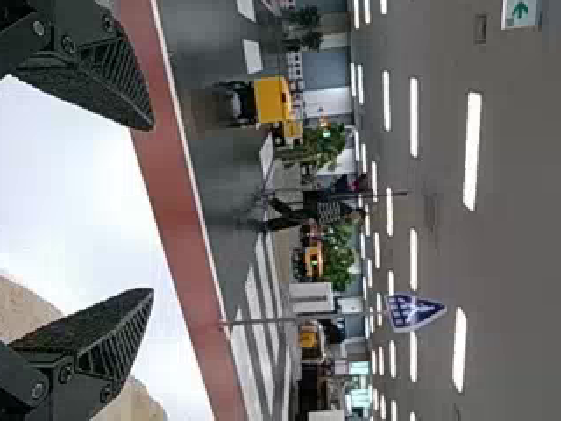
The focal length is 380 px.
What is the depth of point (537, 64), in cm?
276.9
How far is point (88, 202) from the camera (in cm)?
40.9
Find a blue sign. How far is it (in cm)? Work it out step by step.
Pixel: (412, 311)
Edge pixels: (390, 313), (444, 313)
Span in the image = 444 - 390 = 54 px
Physical span ≈ 45.4 cm
Depth = focal length · physical span / span in the image = 380 · 45.4 / 54 = 319.5 cm
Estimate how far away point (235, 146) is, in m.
4.959
